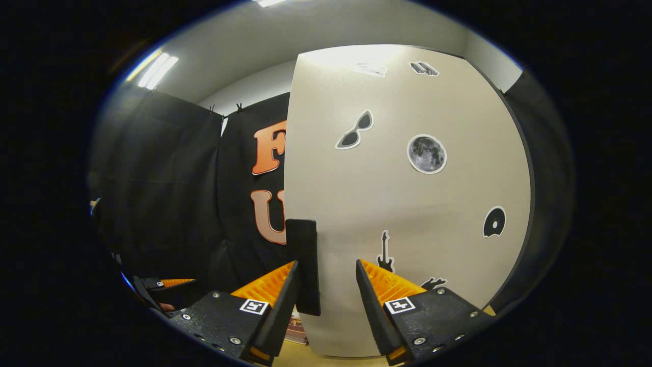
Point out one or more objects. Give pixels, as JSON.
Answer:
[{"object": "door", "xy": [407, 204]}]

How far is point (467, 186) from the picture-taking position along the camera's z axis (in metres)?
0.109
